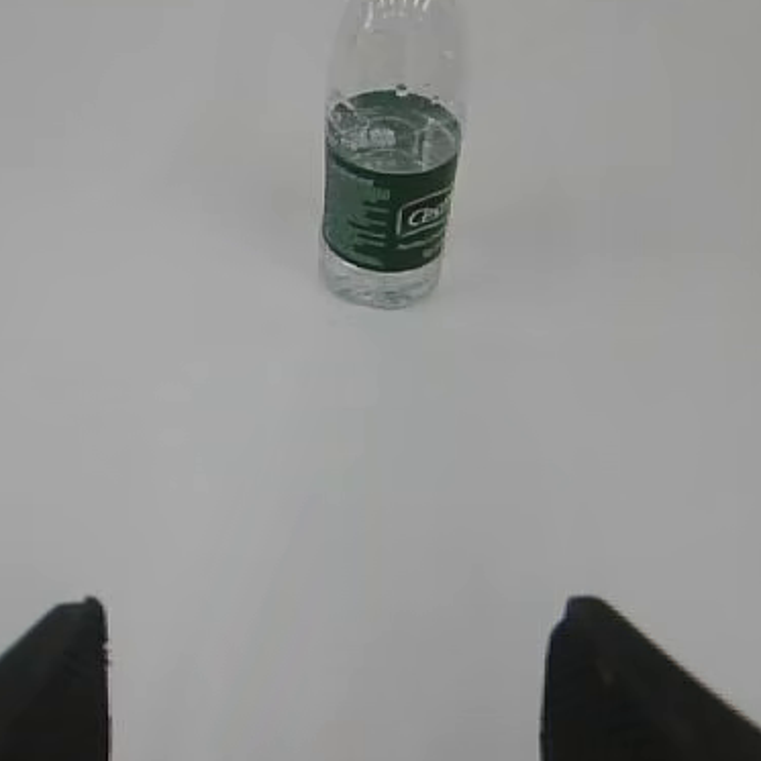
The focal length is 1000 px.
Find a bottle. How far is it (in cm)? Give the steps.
Location: (392, 145)
Opposite edges: (324, 135), (461, 140)
Size in pixels = sqrt((461 - 324)^2 + (140 - 135)^2) = 137 px
Real size: about 5.7 cm
Distance from the camera = focal length * real size / size in pixels = 1000 * 5.7 / 137 = 41.6 cm
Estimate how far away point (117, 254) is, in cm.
49.1
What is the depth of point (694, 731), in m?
0.092
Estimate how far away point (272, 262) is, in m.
0.491
